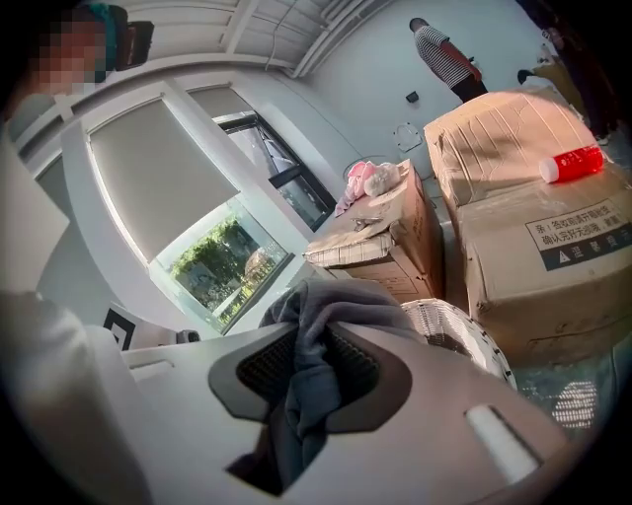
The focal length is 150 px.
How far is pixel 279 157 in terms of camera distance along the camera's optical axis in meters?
1.604

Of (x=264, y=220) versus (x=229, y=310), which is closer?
(x=229, y=310)

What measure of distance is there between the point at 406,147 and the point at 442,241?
185.5 centimetres

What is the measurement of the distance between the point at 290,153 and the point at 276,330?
1.858 metres

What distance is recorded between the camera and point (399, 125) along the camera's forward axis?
5.357 ft

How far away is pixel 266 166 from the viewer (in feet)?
5.094

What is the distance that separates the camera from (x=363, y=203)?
0.692 m

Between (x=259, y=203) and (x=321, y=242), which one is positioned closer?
(x=321, y=242)

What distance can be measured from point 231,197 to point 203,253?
18.71 inches

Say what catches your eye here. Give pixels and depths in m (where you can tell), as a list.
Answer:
- red bottle (572, 164)
- cloth (336, 307): 0.103 m
- basket (459, 335)

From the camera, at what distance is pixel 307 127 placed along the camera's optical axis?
140.8 cm

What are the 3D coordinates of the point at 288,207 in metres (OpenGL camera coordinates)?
(-0.176, 0.301, -1.030)

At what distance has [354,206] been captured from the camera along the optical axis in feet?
2.560

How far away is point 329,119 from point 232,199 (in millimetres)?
1823

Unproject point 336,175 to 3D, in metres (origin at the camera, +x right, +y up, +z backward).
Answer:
(0.240, 0.803, -1.494)

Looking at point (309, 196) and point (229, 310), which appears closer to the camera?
point (229, 310)

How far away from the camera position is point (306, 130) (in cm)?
138.3

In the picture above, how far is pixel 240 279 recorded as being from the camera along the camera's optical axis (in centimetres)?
111.9
